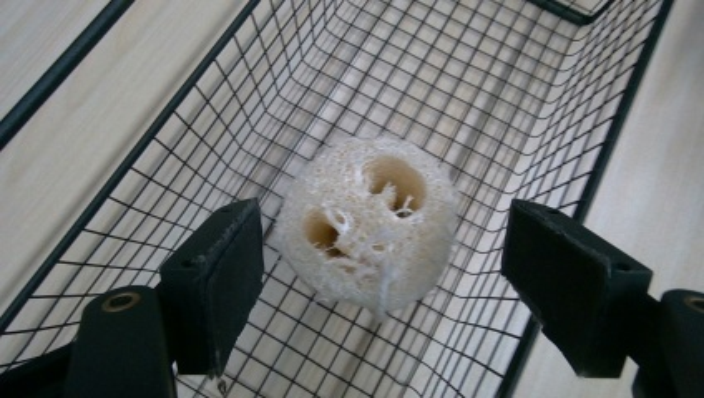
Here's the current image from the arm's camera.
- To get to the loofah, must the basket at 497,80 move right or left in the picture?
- left
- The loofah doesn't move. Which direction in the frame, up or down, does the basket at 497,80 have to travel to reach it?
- down
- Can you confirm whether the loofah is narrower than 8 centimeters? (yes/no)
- yes
